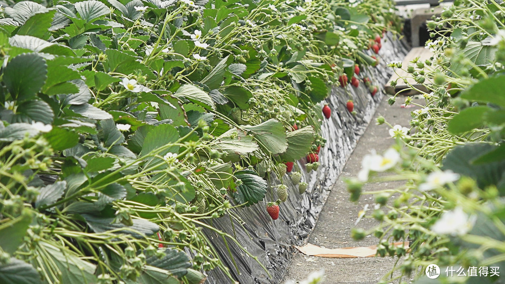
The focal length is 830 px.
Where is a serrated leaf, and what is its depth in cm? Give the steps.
Pixel: (132, 230)
Edge pixels: (86, 222), (159, 230)
Span in pixels = sqrt((159 - 86)**2 + (230 - 222)**2) = 73 px
Real span ~ 9.6 cm
Distance from the camera = focal length * real span / span in pixels = 830 * 9.6 / 73 = 109.2 cm
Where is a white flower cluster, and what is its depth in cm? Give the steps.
Pixel: (378, 163)
Edge pixels: (357, 174), (398, 152)
Span in pixels = sqrt((398 - 357)**2 + (174 - 152)**2) = 47 px
Real span ~ 4.9 cm
Distance from the camera = focal length * real span / span in pixels = 830 * 4.9 / 47 = 86.5 cm
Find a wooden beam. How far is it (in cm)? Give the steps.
Pixel: (406, 75)
Edge pixels: (393, 94), (424, 48)
Span in pixels = sqrt((424 - 393)**2 + (94 - 48)**2) = 55 px
Real span ~ 19.1 cm
Distance from the camera = focal length * real span / span in pixels = 830 * 19.1 / 55 = 288.2 cm
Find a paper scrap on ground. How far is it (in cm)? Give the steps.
Pixel: (342, 251)
Edge pixels: (294, 246), (407, 247)
Span in pixels = sqrt((407 - 294)**2 + (247 - 246)**2) = 113 px
Real span ~ 24.1 cm
Distance from the camera = focal length * real span / span in pixels = 830 * 24.1 / 113 = 177.0 cm
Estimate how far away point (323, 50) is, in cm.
227.0
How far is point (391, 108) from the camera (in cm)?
292.5
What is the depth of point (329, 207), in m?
2.06
